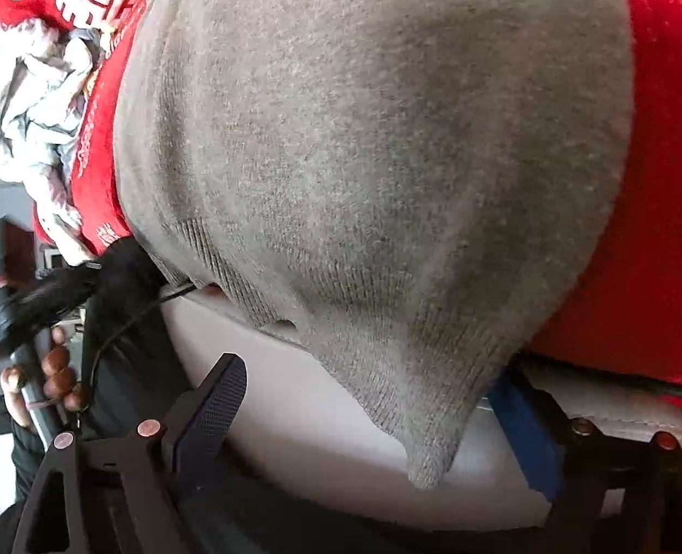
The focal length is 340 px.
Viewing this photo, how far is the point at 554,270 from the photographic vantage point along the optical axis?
0.258ft

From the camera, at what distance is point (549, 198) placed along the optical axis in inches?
2.79

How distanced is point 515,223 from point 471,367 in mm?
47

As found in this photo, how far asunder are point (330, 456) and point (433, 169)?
0.15 m

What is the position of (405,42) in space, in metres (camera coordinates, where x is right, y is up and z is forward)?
(0.016, 0.063, 0.074)

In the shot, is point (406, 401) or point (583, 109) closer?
point (583, 109)

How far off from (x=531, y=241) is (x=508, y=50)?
51mm

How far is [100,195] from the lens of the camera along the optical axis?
424 millimetres

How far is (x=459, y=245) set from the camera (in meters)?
0.09

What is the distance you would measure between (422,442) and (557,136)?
115 millimetres

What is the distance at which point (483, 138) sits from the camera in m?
0.07

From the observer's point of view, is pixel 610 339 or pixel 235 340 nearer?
pixel 610 339

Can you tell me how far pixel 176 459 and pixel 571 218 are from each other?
119 mm

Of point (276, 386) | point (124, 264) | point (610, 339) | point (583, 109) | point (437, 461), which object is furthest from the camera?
point (124, 264)

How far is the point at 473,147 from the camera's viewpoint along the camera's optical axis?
77 mm

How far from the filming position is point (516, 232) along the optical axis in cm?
8.0

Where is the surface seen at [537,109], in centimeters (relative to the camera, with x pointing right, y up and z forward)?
(4.7, 4.0, 6.3)

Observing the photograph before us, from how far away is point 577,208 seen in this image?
6.9 centimetres

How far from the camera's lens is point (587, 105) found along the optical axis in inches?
2.20

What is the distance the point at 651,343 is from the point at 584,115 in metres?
0.08

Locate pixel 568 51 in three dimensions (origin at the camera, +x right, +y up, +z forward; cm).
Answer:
(5.3, 5.4, 5.3)

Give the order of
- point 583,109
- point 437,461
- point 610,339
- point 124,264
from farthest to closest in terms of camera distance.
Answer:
point 124,264
point 437,461
point 610,339
point 583,109

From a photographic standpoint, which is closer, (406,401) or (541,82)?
(541,82)
